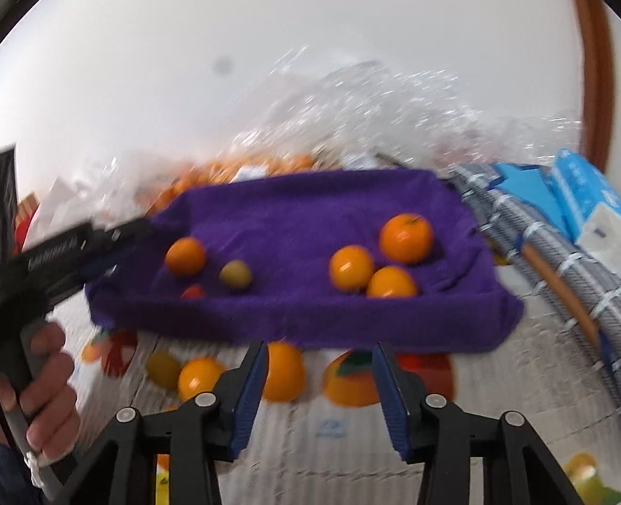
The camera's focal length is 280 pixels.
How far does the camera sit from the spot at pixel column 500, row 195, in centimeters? 20cm
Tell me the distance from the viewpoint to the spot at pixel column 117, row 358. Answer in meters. 0.18m
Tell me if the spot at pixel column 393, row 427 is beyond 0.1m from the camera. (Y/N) N
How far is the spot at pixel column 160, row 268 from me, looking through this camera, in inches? 11in
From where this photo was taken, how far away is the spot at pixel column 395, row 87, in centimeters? 35cm
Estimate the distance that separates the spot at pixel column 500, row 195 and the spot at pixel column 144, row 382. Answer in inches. 13in
